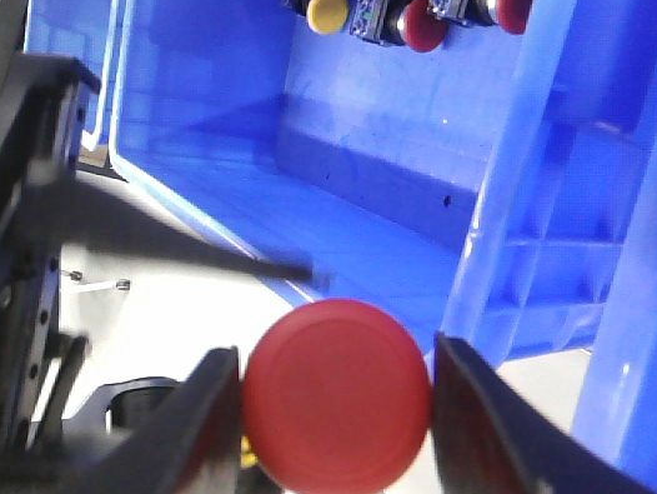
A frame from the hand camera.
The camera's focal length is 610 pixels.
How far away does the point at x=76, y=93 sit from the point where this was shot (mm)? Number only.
171
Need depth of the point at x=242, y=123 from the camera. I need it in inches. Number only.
21.9
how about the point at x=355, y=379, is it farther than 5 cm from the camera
Yes
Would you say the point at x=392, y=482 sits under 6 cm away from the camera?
No
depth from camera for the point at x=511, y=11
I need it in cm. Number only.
35.2
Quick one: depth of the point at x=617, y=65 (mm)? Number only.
208
